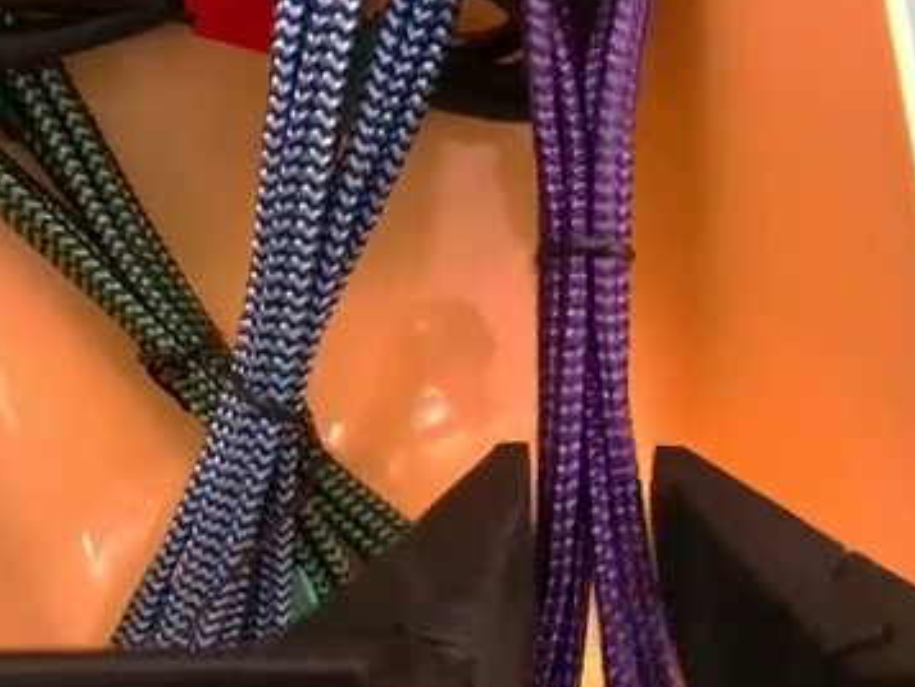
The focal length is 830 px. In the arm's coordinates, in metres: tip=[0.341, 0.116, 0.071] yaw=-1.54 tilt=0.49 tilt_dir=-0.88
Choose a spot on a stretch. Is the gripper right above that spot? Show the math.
Stretch: pixel (588, 442)
Where the gripper would land: (452, 412)
Gap right in the image ≈ -0.005 m (measured parallel to the ground, though from here the point appears right of the landing spot)
Gap up in the image ≈ 0.006 m (measured parallel to the ground, though from here the point appears below the landing spot)
Image right, in the arm's axes = (cos(yaw), sin(yaw)) = (cos(-1.54), sin(-1.54)) = (0.031, -1.000)
Image up, in the arm's axes = (-sin(yaw), cos(yaw)) = (1.000, 0.031)
Move = gap right · image right + gap up · image up = -0.005 · (0.031, -1.000) + 0.006 · (1.000, 0.031) = (0.006, 0.005) m
Goal = tip + move = (0.341, 0.116) + (0.006, 0.005) = (0.347, 0.121) m
Length of the move = √(0.006² + 0.005²) = 0.008 m
Lined up (within 0.02 m)? 0.008 < 0.02, so yes
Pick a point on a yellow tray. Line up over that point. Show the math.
Yellow tray: pixel (795, 170)
Where the gripper would land: (452, 412)
Gap right in the image ≈ 0.035 m
Gap up in the image ≈ 0.042 m
Image right, in the arm's axes = (cos(yaw), sin(yaw)) = (cos(-1.54), sin(-1.54)) = (0.031, -1.000)
Image up, in the arm's axes = (-sin(yaw), cos(yaw)) = (1.000, 0.031)
Move = gap right · image right + gap up · image up = 0.035 · (0.031, -1.000) + 0.042 · (1.000, 0.031) = (0.043, -0.034) m
Goal = tip + move = (0.341, 0.116) + (0.043, -0.034) = (0.384, 0.082) m
Length of the move = √(0.043² + (-0.034)²) = 0.055 m
Already lined up (within 0.02 m)? 0.055 ≥ 0.02, so no
